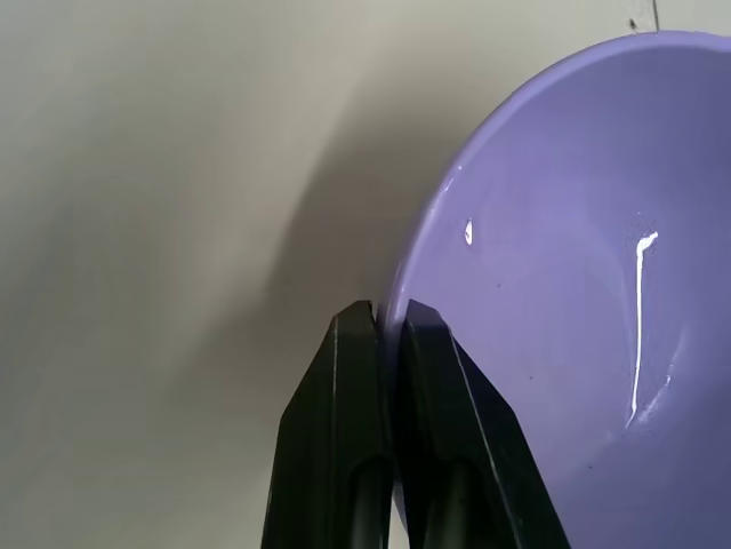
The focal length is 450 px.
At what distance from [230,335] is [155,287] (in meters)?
0.022

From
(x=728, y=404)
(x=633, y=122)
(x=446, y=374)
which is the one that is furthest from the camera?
(x=728, y=404)

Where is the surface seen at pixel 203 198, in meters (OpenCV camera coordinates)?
(-0.042, -0.020, 0.121)

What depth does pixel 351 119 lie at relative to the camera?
0.136 m

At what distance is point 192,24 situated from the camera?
0.122m

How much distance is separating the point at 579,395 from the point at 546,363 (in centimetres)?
1.8

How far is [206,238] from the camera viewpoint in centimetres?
12.0

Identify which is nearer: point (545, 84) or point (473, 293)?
point (545, 84)

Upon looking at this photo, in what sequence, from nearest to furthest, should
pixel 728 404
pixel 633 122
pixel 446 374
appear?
pixel 446 374 < pixel 633 122 < pixel 728 404

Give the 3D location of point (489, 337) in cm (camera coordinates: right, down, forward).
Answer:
(3.6, 1.8, 12.4)

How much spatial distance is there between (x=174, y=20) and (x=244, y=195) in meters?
0.051

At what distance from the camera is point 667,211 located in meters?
0.130

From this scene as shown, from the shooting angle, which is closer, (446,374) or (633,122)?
(446,374)

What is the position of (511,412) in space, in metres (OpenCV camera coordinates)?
(0.022, 0.020, 0.066)

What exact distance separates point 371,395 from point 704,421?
0.444 ft

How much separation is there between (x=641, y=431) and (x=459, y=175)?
122 millimetres

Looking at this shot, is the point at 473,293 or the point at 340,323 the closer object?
the point at 340,323

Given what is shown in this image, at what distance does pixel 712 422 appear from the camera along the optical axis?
0.462 ft

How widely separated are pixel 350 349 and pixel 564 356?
9.0 centimetres

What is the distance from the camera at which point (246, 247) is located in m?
0.123

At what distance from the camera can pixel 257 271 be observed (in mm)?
123

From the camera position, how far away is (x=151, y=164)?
0.117m

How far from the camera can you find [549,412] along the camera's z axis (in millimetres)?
134
